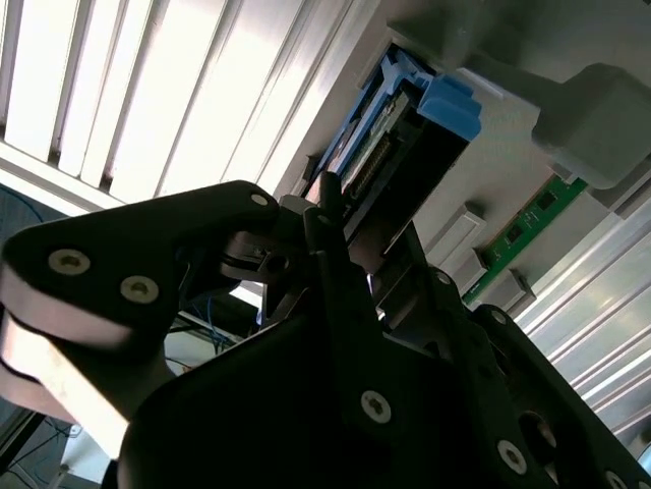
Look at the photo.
**Question:** Need depth of the point at [305, 223] from the camera.
a. 2.8in
b. 4.5in
**Answer:** b

**Question:** Camera distance of the point at [458, 211]?
a. 11.1in
b. 27.6in
c. 17.5in
**Answer:** a

**Question:** how far away is the point at [312, 160] from the camera in this shot
a. 5.3in
b. 10.8in
c. 22.0in
**Answer:** b

**Question:** Give the 3D distance separating the point at [196, 100] and the point at [392, 23].
a. 3.0in
b. 9.3in
c. 5.3in
d. 1.7in
**Answer:** c

**Question:** What's the straight distance from the point at [458, 211] over to the point at [305, 223]?
a. 7.6in
b. 3.8in
**Answer:** a

**Question:** Please tell me whether the point at [392, 23] or the point at [196, 100] is farther from the camera.
a. the point at [196, 100]
b. the point at [392, 23]
**Answer:** a

**Question:** Give an estimate of the distance between the point at [222, 364] and the point at [312, 160].
a. 4.6in
b. 8.7in
**Answer:** b

**Question:** Camera-wise, the point at [222, 364] or the point at [250, 220], which is closer?
a. the point at [222, 364]
b. the point at [250, 220]
**Answer:** a

